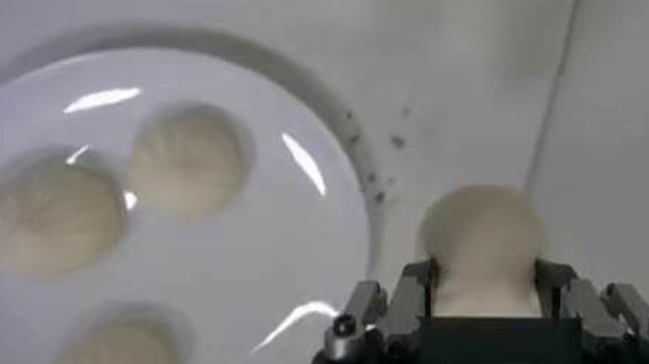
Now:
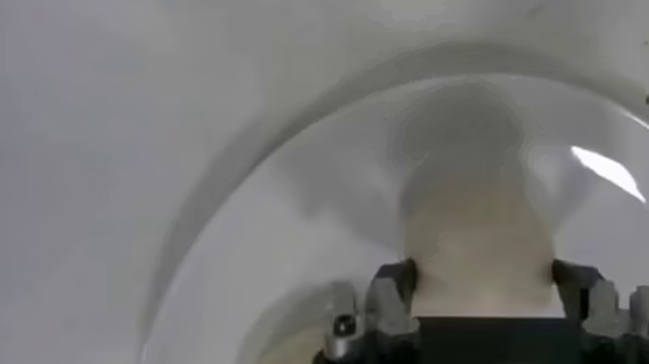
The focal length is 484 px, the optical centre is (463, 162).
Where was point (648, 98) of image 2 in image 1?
[349, 113]
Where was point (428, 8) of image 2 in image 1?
[214, 8]
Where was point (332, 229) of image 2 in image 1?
[92, 119]
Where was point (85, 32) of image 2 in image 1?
out of view
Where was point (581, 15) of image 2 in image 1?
[320, 48]
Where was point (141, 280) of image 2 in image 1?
out of view
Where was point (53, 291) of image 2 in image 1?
out of view
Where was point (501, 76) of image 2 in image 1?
[237, 66]
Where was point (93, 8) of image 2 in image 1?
out of view
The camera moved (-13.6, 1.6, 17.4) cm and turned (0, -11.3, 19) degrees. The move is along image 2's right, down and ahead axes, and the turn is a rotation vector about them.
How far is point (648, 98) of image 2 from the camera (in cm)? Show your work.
Match in image 1: (349, 113)
Lens distortion: small
With the camera's turn undone = (349, 113) rotated by (0, 11.3, -19) degrees = (435, 138)
Shift in x = 435 - 648 = -213 px
Pixels from centre = 435 - 463 = -28 px
Depth = (focal length * move right - pixels from centre * move ahead) / shift = (484 * (-13.6) - (-28) * 17.4) / (-213) = (-6582.4 - (-487.2)) / (-213) = -6095.2 / (-213) = 28.6 cm
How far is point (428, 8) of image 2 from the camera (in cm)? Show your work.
Match in image 1: (214, 8)
Lens distortion: small
With the camera's turn undone = (214, 8) rotated by (0, 11.3, -19) degrees = (291, 88)
Shift in x = 291 - 428 = -137 px
Pixels from centre = 291 - 463 = -172 px
Depth = (focal length * move right - pixels from centre * move ahead) / shift = (484 * (-13.6) - (-172) * 17.4) / (-137) = (-6582.4 - (-2992.8)) / (-137) = -3589.6 / (-137) = 26.2 cm
